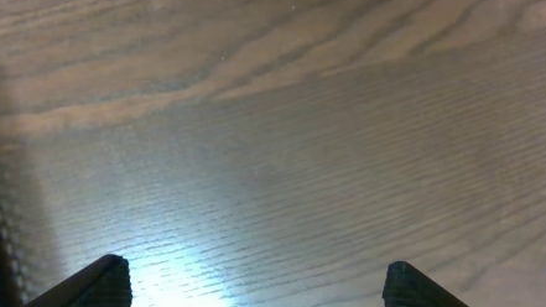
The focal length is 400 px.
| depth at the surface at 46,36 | 265 mm. |
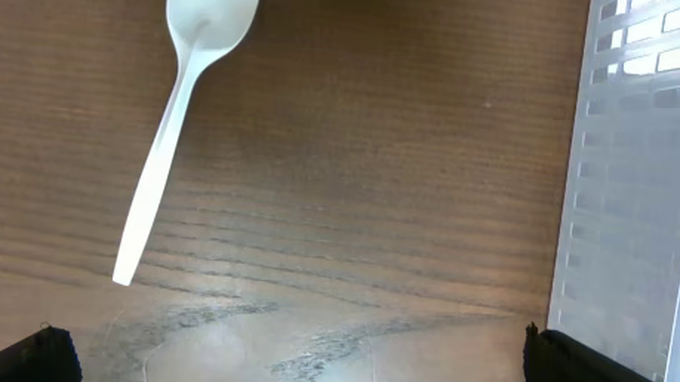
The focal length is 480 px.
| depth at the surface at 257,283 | 221 mm. |
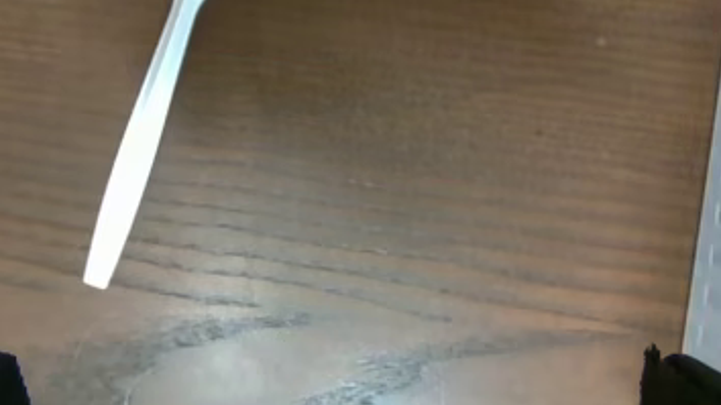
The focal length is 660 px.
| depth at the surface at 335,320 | 228 mm. |
